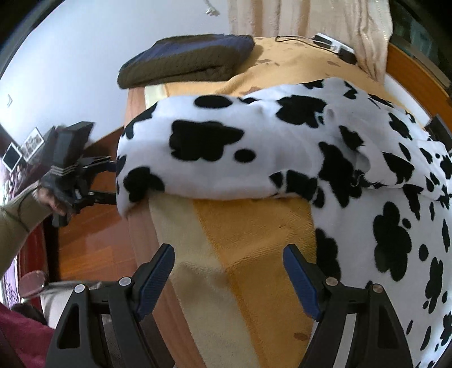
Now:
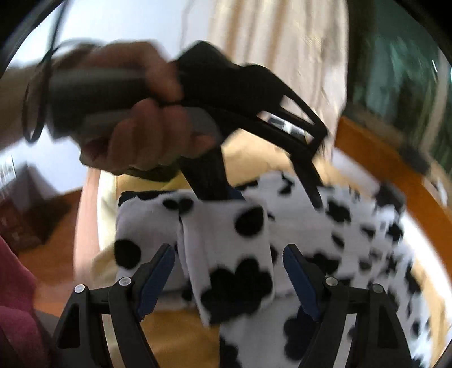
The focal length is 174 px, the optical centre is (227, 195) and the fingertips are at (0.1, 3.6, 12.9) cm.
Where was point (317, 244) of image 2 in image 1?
[388, 146]
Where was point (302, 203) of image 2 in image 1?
[368, 108]
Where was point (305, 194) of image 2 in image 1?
[368, 102]
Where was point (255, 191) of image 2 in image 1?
[322, 91]
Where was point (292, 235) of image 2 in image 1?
[367, 131]
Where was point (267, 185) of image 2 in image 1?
[332, 88]
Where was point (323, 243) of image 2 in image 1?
[393, 147]
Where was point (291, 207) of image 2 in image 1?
[359, 109]
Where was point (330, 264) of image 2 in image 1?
[403, 168]
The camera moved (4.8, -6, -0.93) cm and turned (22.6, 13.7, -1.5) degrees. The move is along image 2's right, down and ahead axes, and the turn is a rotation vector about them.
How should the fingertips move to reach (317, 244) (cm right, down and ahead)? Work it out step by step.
In image 1: (388, 146)
Lens distortion: too large to triangulate
Depth ≈ 22.3 cm
Right of the camera ≈ 13.2 cm
Down from the camera ≈ 7.1 cm
From the fingertips = (right, down, depth) - fingertips = (13.2, 7.1, 22.3) - (0.1, 3.6, 12.9) = (13.1, 3.5, 9.4) cm
Between the fingers? no
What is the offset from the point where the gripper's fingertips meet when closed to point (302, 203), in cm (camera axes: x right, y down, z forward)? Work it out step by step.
In image 1: (368, 108)
Lens distortion: too large to triangulate
Depth ≈ 29.4 cm
Right of the camera ≈ 13.5 cm
Down from the camera ≈ 1.4 cm
From the fingertips = (right, down, depth) - fingertips = (13.5, 1.4, 29.4) - (0.1, 3.6, 12.9) = (13.4, -2.2, 16.5) cm
Between the fingers? no
